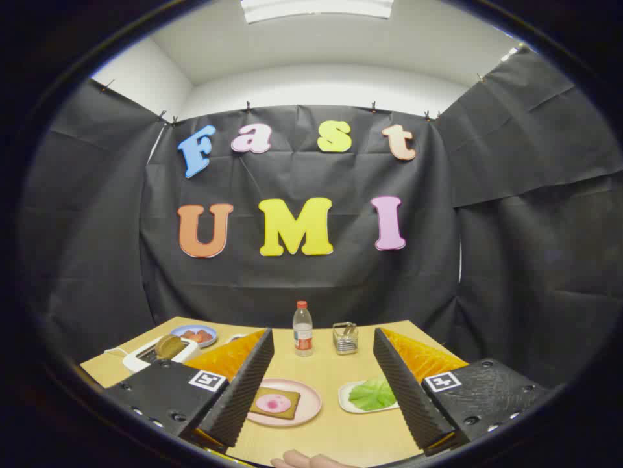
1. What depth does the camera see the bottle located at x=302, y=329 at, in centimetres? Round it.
Roughly 59 cm.
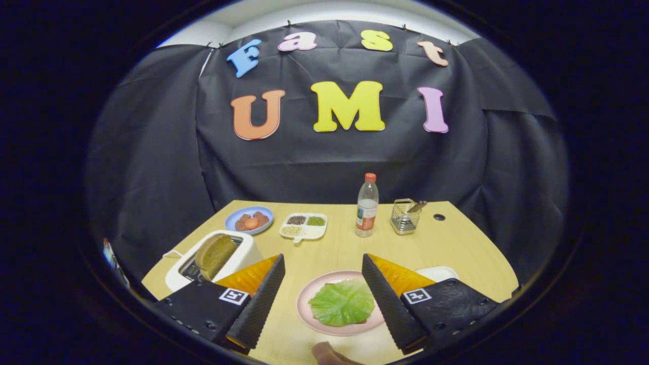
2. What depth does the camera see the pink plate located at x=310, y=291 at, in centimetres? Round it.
Roughly 28 cm.
